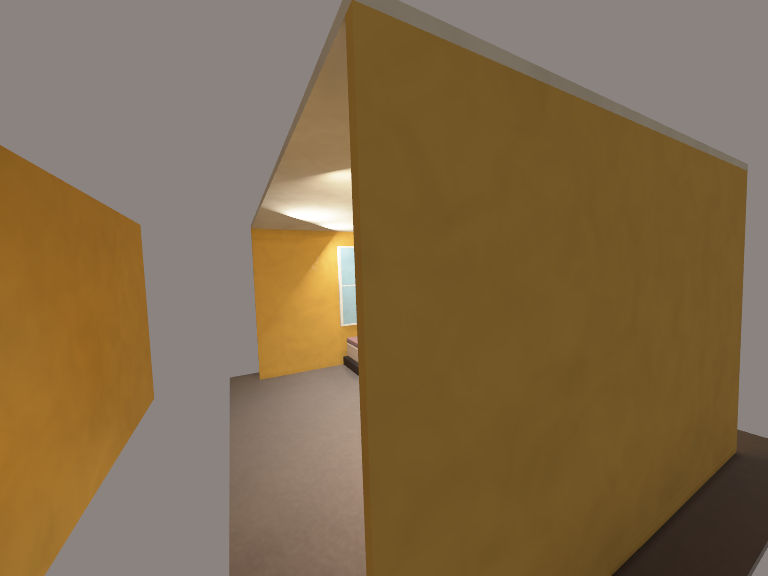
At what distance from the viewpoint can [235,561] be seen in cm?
192.2

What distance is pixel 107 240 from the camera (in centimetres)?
317.5

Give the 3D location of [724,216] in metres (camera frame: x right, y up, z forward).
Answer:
(2.869, 0.602, 2.453)

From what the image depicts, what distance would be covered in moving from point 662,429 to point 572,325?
1382 mm

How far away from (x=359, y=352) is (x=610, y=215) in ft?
5.23

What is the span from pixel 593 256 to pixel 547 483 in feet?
3.84

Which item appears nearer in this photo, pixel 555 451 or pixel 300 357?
pixel 555 451

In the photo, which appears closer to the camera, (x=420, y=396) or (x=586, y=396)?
(x=420, y=396)

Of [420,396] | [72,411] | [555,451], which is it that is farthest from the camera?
[72,411]

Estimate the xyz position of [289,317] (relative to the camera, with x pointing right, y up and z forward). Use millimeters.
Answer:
(-1765, -551, 5439)

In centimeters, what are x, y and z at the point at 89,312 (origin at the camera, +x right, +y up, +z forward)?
(-270.5, -22.5, 267.4)

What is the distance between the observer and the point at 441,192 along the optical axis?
1.06 meters

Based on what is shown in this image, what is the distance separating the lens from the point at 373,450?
3.166 ft

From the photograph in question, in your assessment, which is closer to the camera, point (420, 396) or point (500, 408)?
point (420, 396)

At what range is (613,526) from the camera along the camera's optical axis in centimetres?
175.0

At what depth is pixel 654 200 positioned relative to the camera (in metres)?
1.84

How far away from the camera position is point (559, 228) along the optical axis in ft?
4.57

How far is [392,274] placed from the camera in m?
0.97

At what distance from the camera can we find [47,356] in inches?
80.17

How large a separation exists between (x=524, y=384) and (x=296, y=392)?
4.07 metres

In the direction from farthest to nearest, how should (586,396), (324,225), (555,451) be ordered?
(324,225) → (586,396) → (555,451)

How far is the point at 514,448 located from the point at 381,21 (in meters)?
1.71

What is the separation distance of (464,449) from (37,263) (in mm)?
2931
